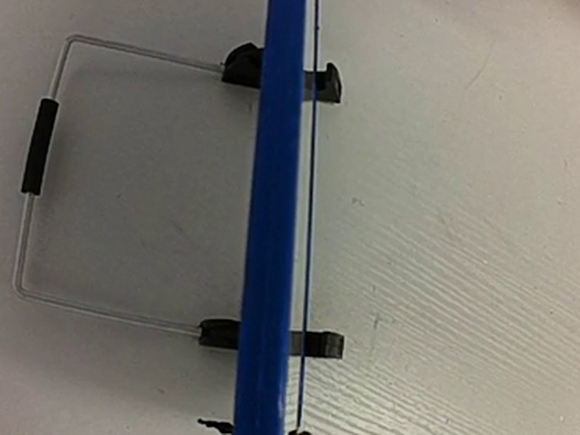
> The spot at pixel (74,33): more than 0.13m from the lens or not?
Yep.
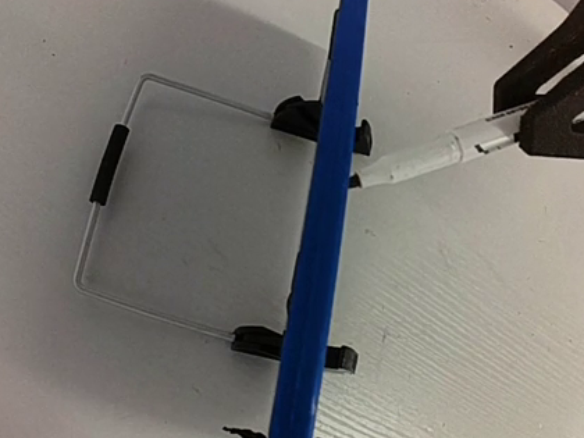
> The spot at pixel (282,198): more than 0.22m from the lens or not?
Yep.
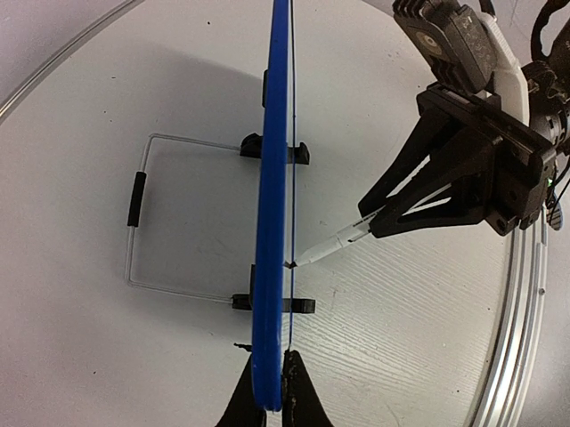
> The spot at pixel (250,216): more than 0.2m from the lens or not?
Yep.
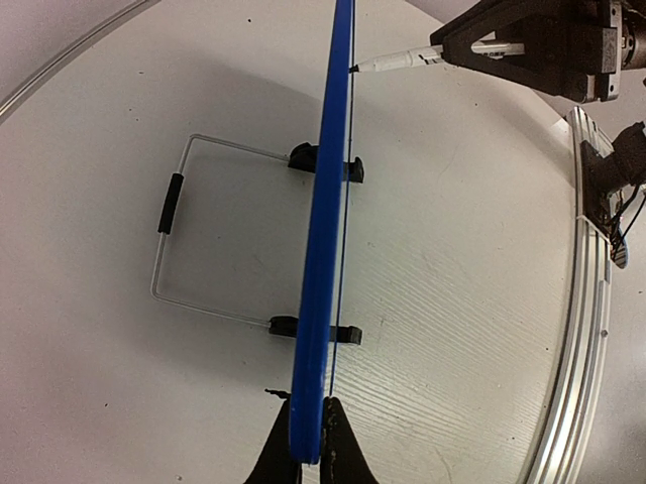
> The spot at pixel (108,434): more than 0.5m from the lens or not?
Nope.
